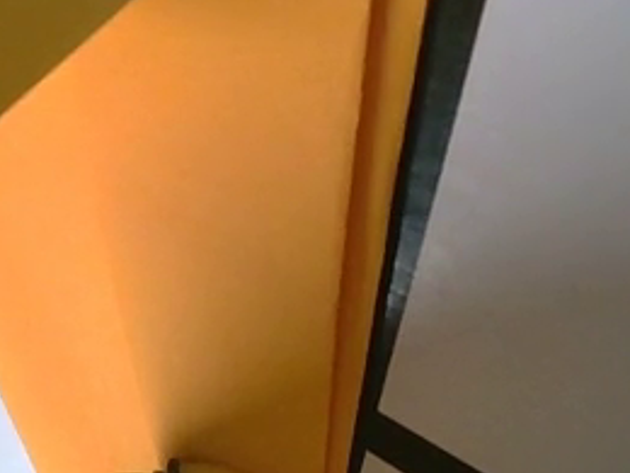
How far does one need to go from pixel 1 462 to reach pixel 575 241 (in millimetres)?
79

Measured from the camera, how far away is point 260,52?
75 millimetres

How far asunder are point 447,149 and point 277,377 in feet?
0.085

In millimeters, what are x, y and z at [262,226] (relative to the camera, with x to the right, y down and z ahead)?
(-4, -1, 80)

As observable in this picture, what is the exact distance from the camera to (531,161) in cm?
6.7

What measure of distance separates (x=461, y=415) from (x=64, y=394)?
0.154 ft

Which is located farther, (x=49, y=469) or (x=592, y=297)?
(x=49, y=469)

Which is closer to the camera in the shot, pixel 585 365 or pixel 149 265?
pixel 585 365

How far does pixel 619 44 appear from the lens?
0.062m

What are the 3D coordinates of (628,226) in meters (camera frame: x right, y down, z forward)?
(0.020, -0.001, 0.065)

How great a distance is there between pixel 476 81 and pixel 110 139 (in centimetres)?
3.6

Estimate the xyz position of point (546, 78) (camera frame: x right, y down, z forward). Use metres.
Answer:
(0.015, -0.010, 0.065)

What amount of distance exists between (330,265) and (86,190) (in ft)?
0.091

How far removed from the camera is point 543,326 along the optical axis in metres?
0.070

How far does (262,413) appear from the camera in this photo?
8.6 centimetres

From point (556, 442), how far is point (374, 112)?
0.087 feet

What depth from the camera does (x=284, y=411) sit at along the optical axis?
8.5cm

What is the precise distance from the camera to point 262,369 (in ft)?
0.278

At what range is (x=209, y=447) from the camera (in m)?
0.092

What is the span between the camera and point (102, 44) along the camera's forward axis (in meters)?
0.084
